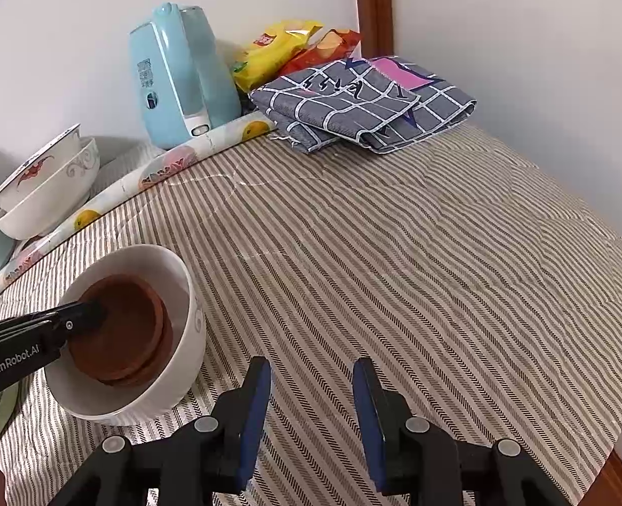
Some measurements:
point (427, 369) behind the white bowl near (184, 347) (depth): 3.3 centimeters.
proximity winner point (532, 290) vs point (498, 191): Point (532, 290).
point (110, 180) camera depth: 40.1 centimeters.
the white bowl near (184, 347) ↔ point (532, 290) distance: 25.5 centimeters.
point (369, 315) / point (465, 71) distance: 52.2 centimeters.
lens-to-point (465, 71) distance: 45.5 centimeters.
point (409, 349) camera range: 18.7 centimeters.
